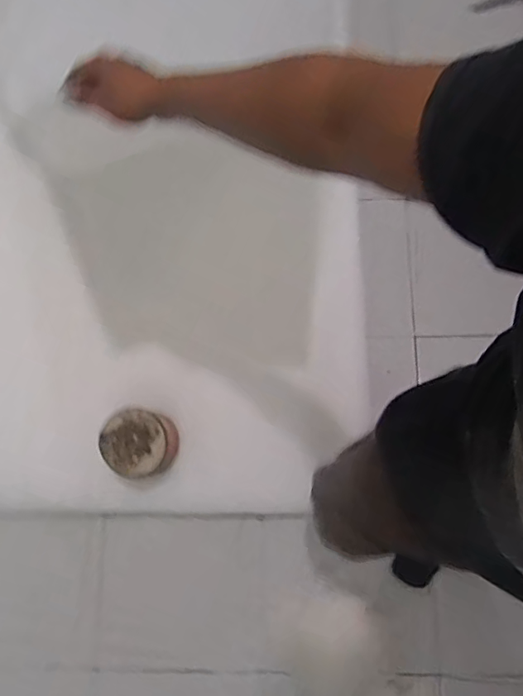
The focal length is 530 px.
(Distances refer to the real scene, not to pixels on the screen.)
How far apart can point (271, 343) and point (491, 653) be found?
2.846 feet

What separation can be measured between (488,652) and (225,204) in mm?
1195

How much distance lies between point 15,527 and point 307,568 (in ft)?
2.559

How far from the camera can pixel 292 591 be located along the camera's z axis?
1.267m

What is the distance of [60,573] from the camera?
4.589ft

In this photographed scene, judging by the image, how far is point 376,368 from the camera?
1.347 m

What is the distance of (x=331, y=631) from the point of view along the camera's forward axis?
4.062 ft

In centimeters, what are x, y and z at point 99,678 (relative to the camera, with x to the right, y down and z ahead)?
(-38.5, 78.6, 126.2)

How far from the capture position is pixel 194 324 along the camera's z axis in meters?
1.322

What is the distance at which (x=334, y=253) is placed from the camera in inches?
51.94

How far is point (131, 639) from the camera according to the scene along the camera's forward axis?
1.297 meters

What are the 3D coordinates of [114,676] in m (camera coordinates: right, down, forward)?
(-0.349, 0.782, 1.261)

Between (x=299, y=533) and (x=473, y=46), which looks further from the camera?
(x=473, y=46)

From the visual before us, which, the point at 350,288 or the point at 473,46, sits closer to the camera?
the point at 350,288

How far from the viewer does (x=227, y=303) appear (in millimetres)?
1321

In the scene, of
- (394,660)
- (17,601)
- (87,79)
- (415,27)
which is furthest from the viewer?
(415,27)

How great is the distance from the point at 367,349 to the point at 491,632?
70.9 cm

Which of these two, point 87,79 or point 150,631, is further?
point 150,631

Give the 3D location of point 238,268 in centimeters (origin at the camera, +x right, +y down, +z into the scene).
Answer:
(-5.6, -19.7, 130.9)

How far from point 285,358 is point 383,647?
706 mm

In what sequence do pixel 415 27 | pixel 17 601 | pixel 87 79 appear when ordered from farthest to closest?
pixel 415 27 → pixel 17 601 → pixel 87 79

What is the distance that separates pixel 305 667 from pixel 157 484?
0.544 m

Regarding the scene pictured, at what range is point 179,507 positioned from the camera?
125.0cm
